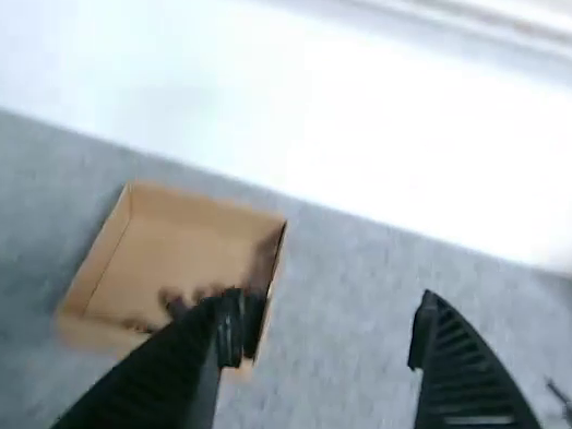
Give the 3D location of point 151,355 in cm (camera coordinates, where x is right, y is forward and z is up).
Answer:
(-2.6, 9.6, -2.7)

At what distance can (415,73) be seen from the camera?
1.326 feet

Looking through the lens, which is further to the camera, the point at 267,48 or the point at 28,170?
the point at 28,170

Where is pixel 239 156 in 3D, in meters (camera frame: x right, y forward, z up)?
(-0.049, 0.522, 0.062)

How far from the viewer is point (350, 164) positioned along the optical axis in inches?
19.42

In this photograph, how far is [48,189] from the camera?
49.1cm

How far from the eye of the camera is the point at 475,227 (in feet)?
1.69

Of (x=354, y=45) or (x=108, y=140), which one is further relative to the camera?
(x=108, y=140)

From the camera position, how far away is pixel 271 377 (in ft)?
1.33

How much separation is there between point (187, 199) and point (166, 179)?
0.08 meters

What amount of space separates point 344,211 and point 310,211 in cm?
4.0

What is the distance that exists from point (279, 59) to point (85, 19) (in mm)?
181

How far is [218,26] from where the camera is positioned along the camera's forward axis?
0.42m

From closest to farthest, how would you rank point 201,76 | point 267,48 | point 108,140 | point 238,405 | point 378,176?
point 238,405 < point 267,48 < point 201,76 < point 378,176 < point 108,140

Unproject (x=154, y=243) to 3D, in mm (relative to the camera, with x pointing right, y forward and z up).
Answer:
(-125, 467, -28)

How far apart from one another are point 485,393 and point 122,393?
0.07 m

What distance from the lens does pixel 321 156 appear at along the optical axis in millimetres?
495

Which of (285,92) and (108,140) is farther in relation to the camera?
(108,140)

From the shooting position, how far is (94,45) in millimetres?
461

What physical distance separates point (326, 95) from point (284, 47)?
57 mm

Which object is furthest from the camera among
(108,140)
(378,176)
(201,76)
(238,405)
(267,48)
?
(108,140)

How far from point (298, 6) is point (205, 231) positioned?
0.740ft

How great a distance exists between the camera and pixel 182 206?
468 mm
